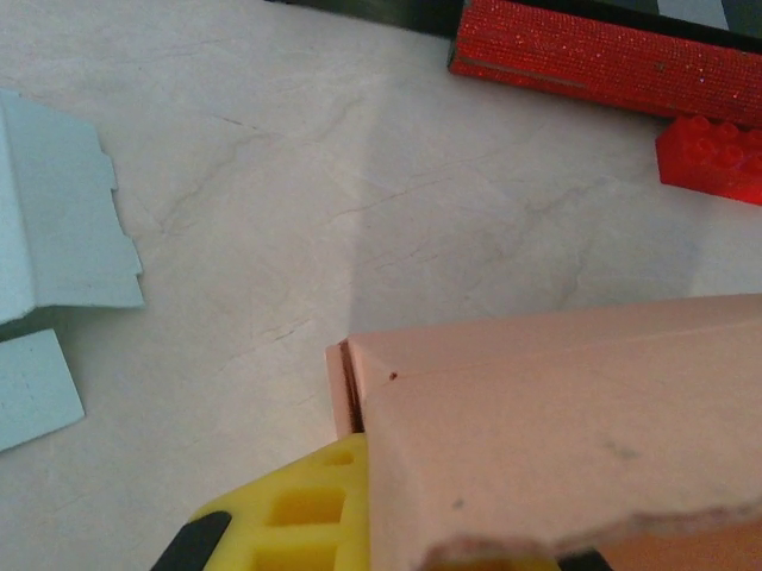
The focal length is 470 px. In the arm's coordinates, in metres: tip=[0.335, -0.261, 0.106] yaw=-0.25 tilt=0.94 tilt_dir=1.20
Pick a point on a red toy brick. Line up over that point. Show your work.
Red toy brick: pixel (714, 161)
Spot straight below the gripper: (339, 492)
Offset right in the image ≈ 0.187 m
Offset up in the image ≈ 0.155 m
Image right, in the arm's axes = (cos(yaw), sin(yaw)) = (cos(-0.25), sin(-0.25)) = (0.969, -0.247)
Image up, in the arm's axes = (-sin(yaw), cos(yaw)) = (0.247, 0.969)
Move = offset right · image right + offset up · image up = 0.187 · (0.969, -0.247) + 0.155 · (0.247, 0.969) = (0.219, 0.104) m
New position = tip + move = (0.335, -0.261) + (0.219, 0.104) = (0.554, -0.157) m
Length of the move = √(0.219² + 0.104²) = 0.242 m
Already lined up (within 0.02 m)? 0.242 ≥ 0.02, so no
